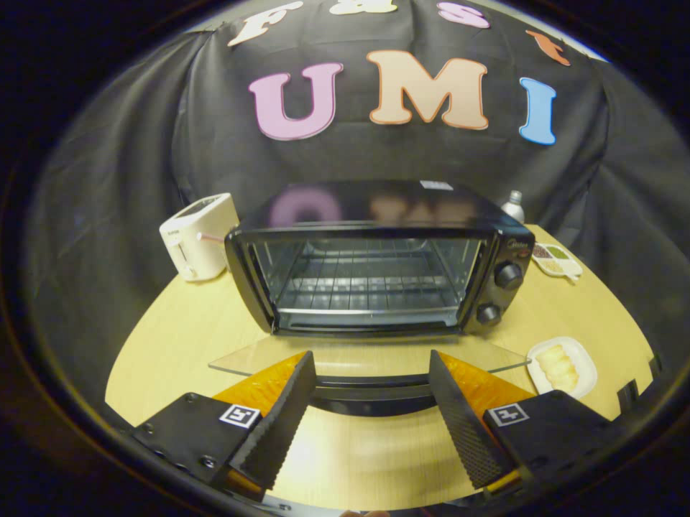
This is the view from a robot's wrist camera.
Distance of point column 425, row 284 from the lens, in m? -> About 0.338 m.
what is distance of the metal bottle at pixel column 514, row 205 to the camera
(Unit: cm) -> Close to 39.2 cm.
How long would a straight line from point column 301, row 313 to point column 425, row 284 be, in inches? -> I'd say 7.3 in.
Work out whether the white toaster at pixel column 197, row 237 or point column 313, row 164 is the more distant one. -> That's point column 313, row 164.
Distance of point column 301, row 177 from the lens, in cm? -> It's roughly 67.1 cm from the lens.
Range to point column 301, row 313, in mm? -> It's 302 mm away.
